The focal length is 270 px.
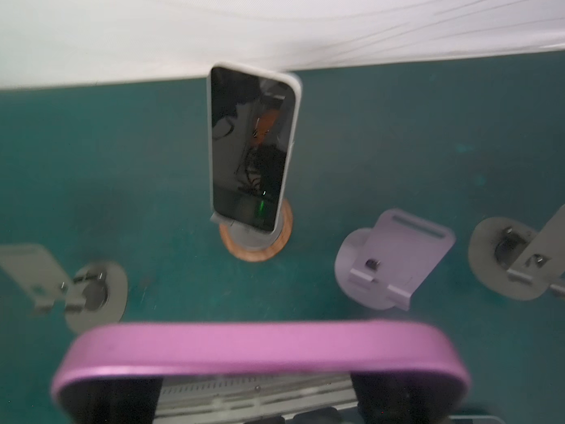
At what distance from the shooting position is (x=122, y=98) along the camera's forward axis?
1.416 ft

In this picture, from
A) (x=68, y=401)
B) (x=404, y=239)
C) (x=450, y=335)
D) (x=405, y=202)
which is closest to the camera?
(x=68, y=401)

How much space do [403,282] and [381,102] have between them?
0.24m

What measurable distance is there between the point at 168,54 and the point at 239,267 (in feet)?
1.11

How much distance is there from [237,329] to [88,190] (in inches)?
17.31

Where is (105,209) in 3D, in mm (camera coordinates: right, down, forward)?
(-256, -4, 375)

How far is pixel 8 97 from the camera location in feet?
1.46

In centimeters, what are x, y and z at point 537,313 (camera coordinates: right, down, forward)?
(26.6, 10.1, 31.7)

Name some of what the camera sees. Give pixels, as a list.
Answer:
- phone (258, 350)

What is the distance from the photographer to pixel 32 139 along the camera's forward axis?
41.8 centimetres

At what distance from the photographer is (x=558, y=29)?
15.91 inches

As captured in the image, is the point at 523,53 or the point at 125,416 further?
the point at 523,53

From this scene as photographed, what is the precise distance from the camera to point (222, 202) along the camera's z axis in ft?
0.91

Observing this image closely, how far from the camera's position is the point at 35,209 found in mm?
380

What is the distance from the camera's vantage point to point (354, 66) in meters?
0.42

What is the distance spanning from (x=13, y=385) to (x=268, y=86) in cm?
44.6

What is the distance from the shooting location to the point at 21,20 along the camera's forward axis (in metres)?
0.36

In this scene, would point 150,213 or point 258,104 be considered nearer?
point 258,104
